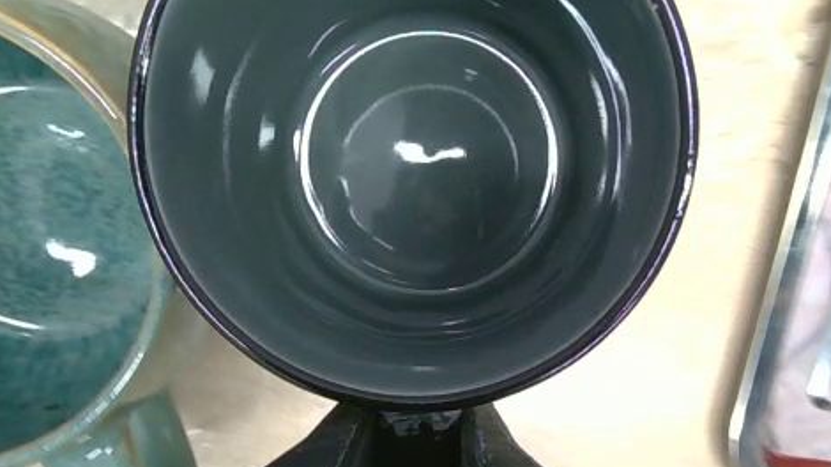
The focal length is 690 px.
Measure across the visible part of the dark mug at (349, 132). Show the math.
True span ≈ 9.3 cm
Edge pixels: (131, 132), (695, 132)
Span in the image = 695 - 131 = 564 px
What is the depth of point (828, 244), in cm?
26.5
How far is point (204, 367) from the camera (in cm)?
22.1
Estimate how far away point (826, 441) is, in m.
0.284
